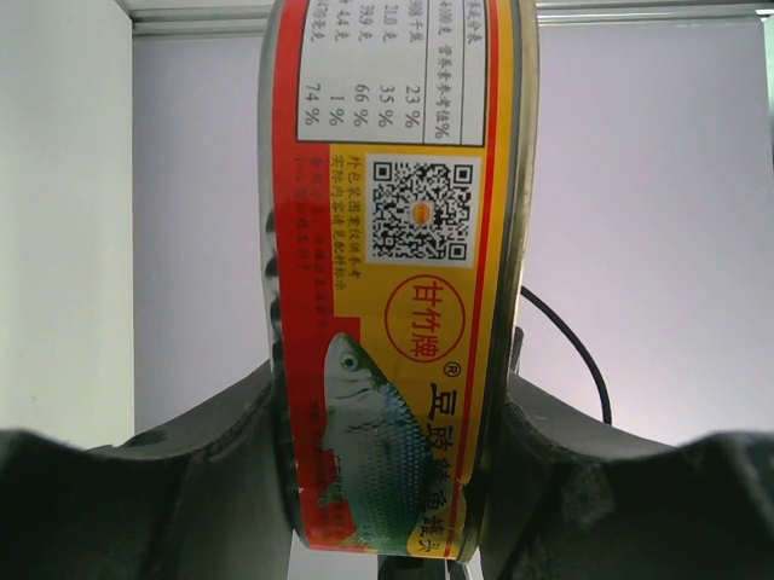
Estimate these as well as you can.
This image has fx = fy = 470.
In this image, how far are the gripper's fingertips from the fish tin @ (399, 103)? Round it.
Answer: About 9 centimeters.
